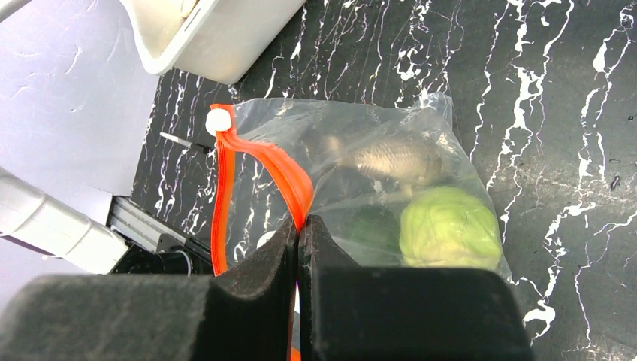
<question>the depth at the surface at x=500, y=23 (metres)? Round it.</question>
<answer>Depth: 0.34 m.</answer>
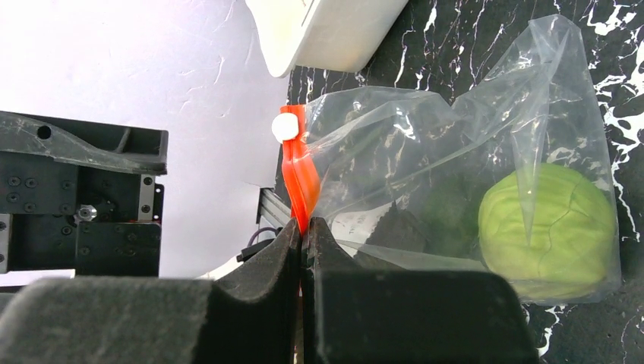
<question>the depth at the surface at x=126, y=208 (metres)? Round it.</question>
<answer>Depth: 0.22 m.</answer>
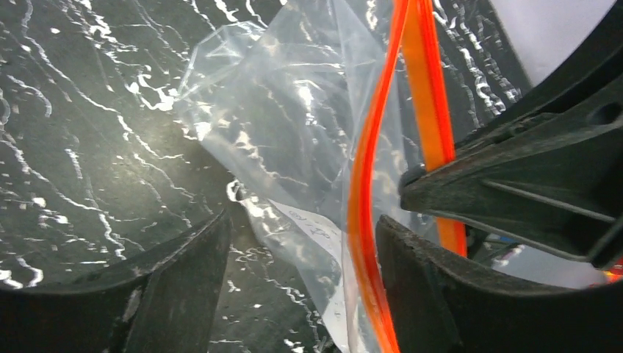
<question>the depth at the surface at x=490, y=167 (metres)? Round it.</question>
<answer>Depth: 0.13 m.</answer>
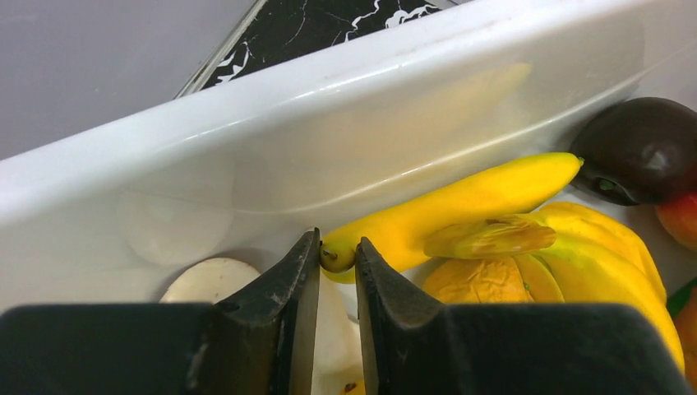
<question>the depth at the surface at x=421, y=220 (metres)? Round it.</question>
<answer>Depth: 0.17 m.</answer>
